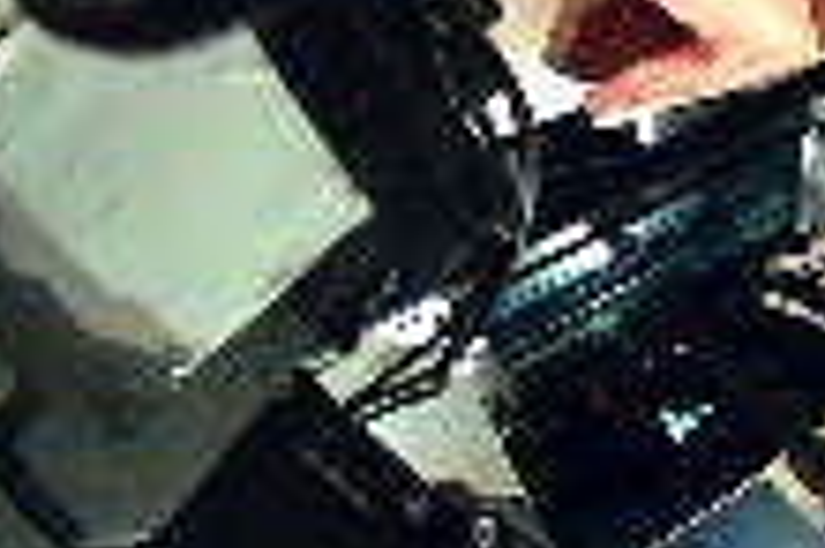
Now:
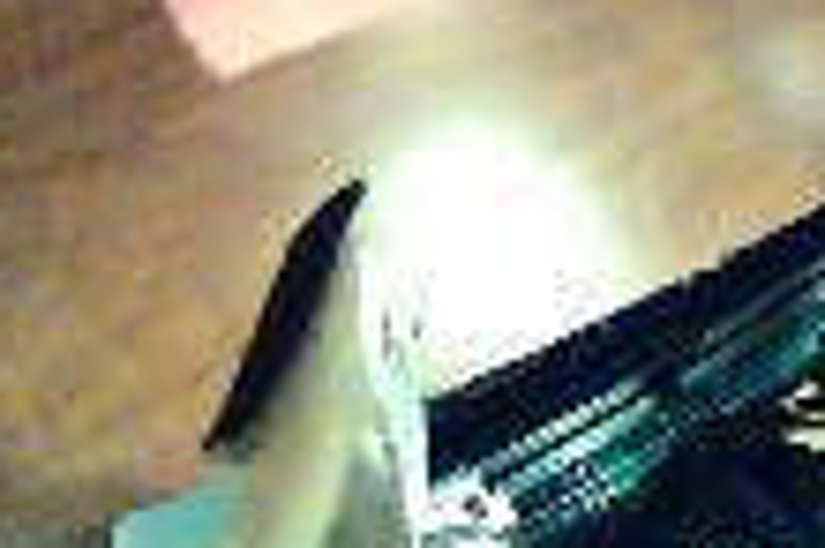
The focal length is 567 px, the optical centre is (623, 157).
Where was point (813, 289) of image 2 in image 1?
[769, 154]
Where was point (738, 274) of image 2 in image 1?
[685, 139]
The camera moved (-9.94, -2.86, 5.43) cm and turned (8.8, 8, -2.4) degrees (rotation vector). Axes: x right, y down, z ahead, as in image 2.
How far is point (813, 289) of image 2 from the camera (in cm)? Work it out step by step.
Same point in image 1: (769, 154)
Lens distortion: too large to triangulate
Depth ≈ 44.1 cm
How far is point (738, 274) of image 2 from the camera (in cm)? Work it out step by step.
Same point in image 1: (685, 139)
Lens distortion: small
With the camera's turn undone = (685, 139) rotated by (-8.8, -8, 2.4) degrees = (604, 227)
Parallax in x = 604 - 738 = -134 px
Pixels from centre = 604 - 623 = -19 px
Depth = (focal length * move right - pixels from centre * move ahead) / parallax = (567 * (-9.94) - (-19) * 5.43) / (-134) = (-5635.98 - (-103.17)) / (-134) = -5532.81 / (-134) = 41.3 cm
